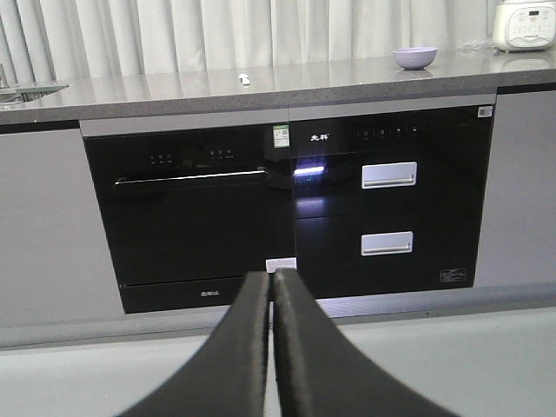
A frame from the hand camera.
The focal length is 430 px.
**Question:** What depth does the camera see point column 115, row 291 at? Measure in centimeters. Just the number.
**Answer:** 140

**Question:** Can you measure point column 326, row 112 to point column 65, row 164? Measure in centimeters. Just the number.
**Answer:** 75

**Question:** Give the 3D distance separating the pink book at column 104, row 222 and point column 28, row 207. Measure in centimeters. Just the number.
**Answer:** can't see any pink book

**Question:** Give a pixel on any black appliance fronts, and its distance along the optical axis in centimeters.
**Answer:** column 200, row 217, 132 centimeters

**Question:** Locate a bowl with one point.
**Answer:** column 415, row 57

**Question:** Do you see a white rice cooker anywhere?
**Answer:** yes

